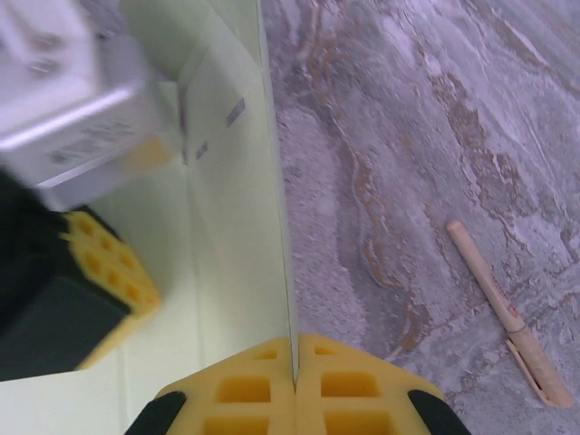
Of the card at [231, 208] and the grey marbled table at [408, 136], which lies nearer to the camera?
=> card
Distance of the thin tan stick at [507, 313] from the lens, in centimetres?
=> 22.5
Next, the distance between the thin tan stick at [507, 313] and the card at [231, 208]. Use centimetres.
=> 19.5
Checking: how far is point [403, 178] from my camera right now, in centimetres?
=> 23.3
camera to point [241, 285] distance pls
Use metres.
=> 0.131
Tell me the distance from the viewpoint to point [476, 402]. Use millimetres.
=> 221
